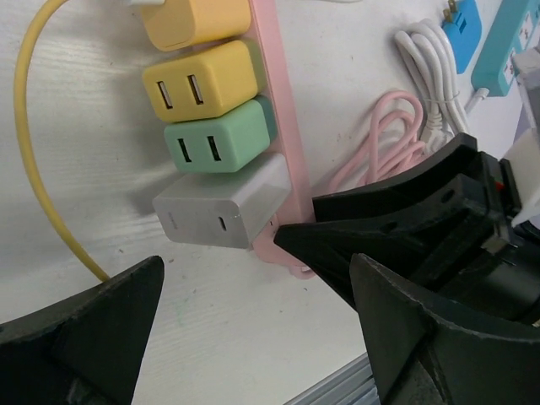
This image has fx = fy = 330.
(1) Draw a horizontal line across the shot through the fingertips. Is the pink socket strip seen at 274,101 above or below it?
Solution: above
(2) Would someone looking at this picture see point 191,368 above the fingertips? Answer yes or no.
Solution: no
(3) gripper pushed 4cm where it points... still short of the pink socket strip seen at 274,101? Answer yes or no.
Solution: yes
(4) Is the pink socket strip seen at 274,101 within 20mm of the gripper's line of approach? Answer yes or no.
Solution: no
